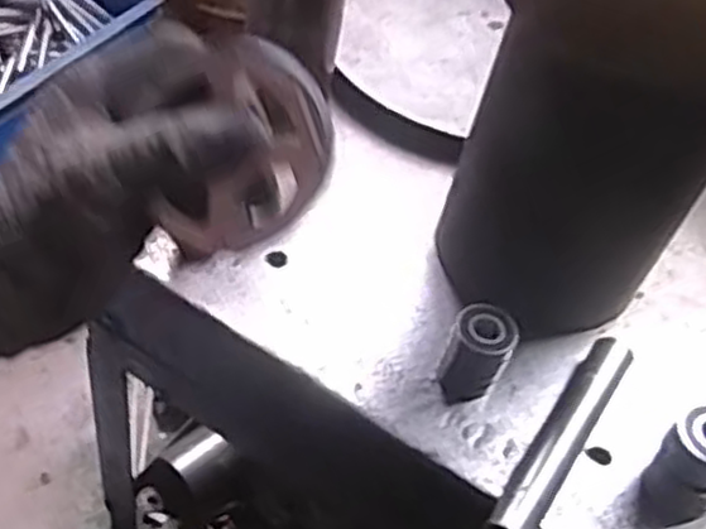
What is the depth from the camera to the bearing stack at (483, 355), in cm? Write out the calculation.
Edge pixels: (493, 307), (451, 406)
Actual size parallel to the image plane ≈ 6.2 cm
Size in pixels = √((493 − 451)² + (406 − 307)²) = 108 px
Focal length ≈ 890 px
Distance from the camera = focal length × actual size / size in pixels = 890 × 6.2 / 108 = 51.1 cm
